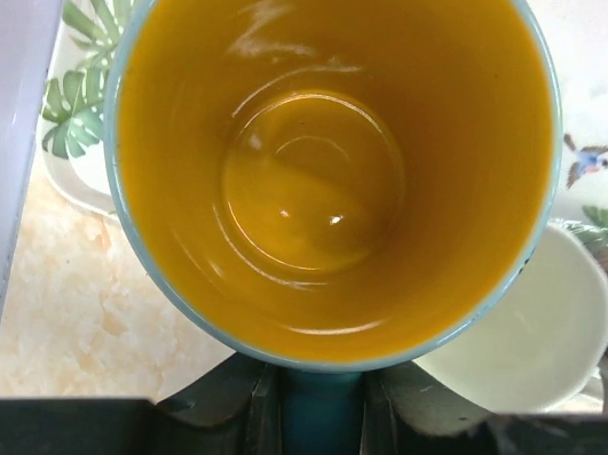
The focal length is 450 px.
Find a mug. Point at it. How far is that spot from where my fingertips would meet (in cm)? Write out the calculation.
Where the fingertips would meet: at (322, 324), depth ~ 14.9 cm
Mug: at (332, 160), depth ~ 14.2 cm
Ahead = object depth - fingertip depth = 14.2 - 14.9 = -0.7 cm
Right of the fingertips ~ 0.3 cm
Down from the fingertips ~ -5.3 cm
Straight-line distance = sqrt(ahead**2 + right**2 + down**2) = sqrt((-0.7)**2 + 0.3**2 + (-5.3)**2) = 5.4 cm
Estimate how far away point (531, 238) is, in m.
0.086
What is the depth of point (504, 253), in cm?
9.0
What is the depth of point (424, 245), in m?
0.123
